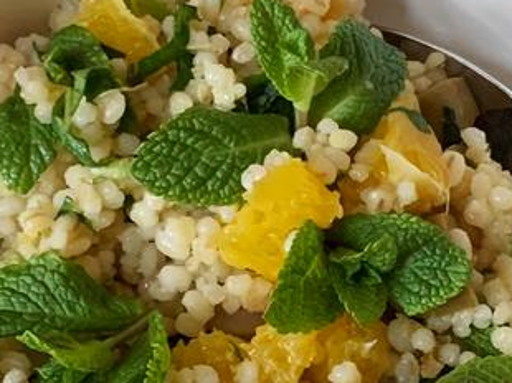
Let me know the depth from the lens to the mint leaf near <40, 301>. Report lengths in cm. 45.0 centimetres
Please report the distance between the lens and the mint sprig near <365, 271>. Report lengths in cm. 46.0 centimetres
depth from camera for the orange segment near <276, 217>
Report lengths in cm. 45.8 centimetres
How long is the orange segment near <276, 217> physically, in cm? 2.7 centimetres
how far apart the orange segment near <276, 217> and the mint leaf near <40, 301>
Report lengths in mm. 53 millimetres
